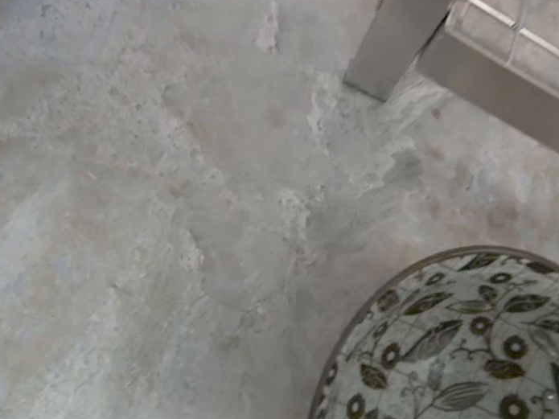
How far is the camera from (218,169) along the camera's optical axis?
218 mm

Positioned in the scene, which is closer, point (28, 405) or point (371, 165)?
point (28, 405)

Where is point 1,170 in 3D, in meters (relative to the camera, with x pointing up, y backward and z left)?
(0.014, -0.211, 0.095)

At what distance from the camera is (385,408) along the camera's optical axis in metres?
0.198

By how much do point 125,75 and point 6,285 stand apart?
0.081 m

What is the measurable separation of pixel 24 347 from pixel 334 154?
4.95 inches

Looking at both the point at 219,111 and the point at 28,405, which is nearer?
the point at 28,405

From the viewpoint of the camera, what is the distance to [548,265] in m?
0.166

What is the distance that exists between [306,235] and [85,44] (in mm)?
109

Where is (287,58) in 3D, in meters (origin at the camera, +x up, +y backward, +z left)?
(0.060, -0.229, -0.005)

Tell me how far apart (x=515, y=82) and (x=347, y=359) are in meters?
0.101

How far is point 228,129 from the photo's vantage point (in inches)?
8.71

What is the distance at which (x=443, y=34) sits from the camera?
0.164m

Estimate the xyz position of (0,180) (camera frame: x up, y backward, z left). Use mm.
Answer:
(10, -211, 94)

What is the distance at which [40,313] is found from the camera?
204 mm

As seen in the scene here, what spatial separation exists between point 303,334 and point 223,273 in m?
0.037

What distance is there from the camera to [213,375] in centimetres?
20.5

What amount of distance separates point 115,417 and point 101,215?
66mm

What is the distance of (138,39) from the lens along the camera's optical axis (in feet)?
0.736

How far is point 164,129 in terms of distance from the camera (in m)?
0.219
